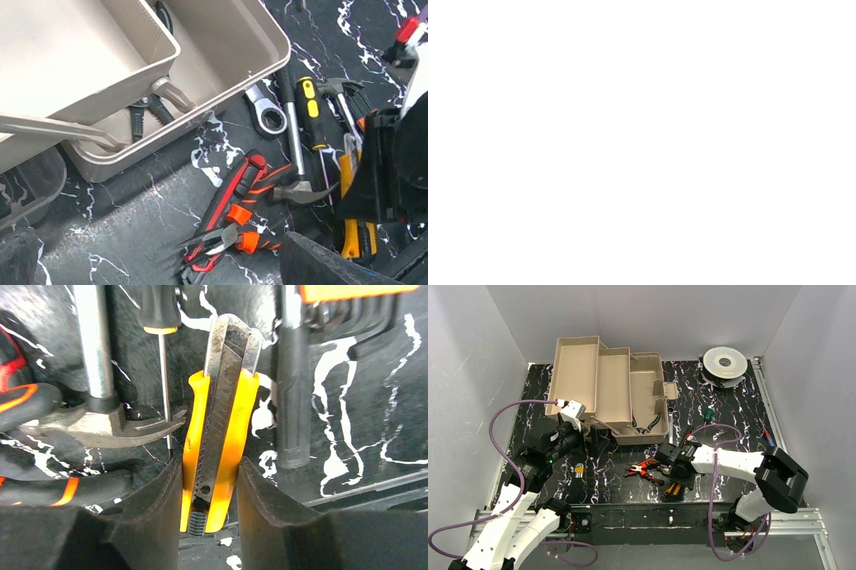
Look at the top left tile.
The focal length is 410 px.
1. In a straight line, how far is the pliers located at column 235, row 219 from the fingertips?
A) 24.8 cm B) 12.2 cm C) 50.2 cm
A)
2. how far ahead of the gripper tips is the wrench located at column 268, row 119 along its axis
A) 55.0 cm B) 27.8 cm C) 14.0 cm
B)
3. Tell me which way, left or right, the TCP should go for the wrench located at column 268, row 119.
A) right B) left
A)
